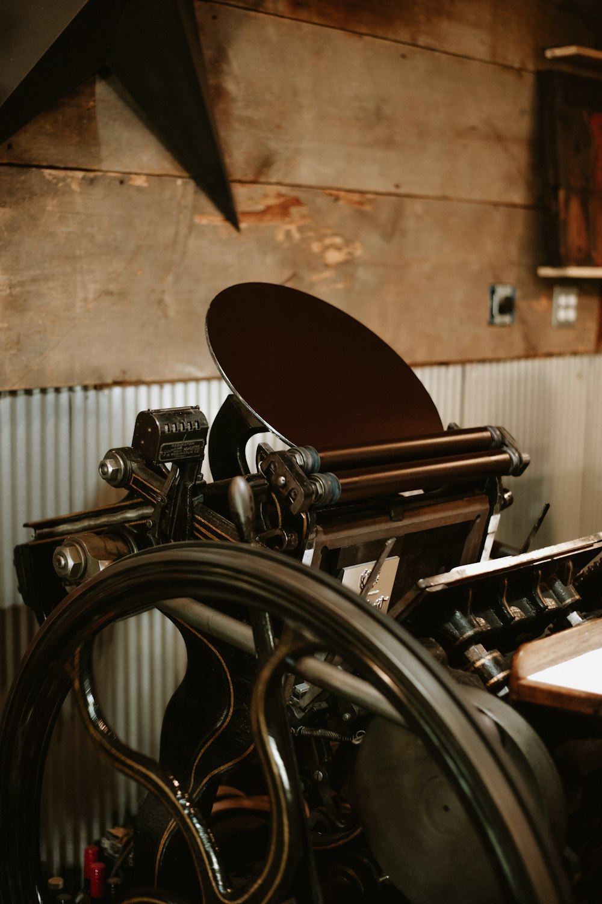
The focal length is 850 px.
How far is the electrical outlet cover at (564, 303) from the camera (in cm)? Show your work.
Edge pixels: (565, 285), (563, 326)
Real size: about 15.9 cm
Size in pixels = sqrt((565 - 563)^2 + (326 - 285)^2) = 41 px
Depth = focal length * real size / size in pixels = 850 * 15.9 / 41 = 329.6 cm
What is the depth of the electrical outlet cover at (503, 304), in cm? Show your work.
Edge pixels: (502, 284), (502, 325)
Real size: about 14.9 cm
Size in pixels = 325 - 284 = 41 px
Depth = focal length * real size / size in pixels = 850 * 14.9 / 41 = 308.9 cm
